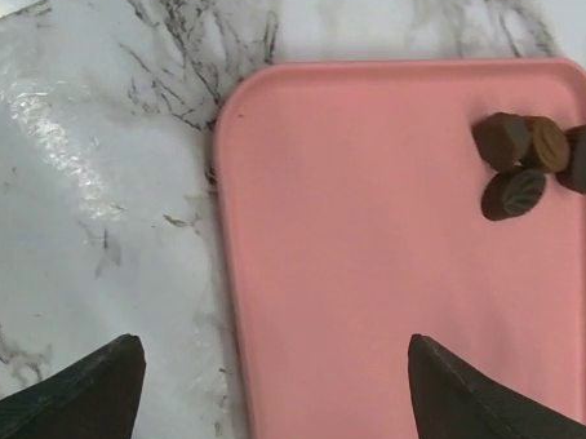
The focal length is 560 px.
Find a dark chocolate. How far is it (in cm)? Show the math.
Position in the image: (514, 191)
Endpoints: (481, 200), (543, 188)
Span in the image = √((543 - 481)² + (200 - 188)²) = 63 px
True span ≈ 3.1 cm
Distance from the camera = focal length · true span / span in the image = 560 · 3.1 / 63 = 27.6 cm
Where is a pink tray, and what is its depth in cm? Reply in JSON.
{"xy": [369, 257], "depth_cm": 26.2}
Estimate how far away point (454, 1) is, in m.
0.268
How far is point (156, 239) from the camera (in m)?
0.221
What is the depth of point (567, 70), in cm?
29.5
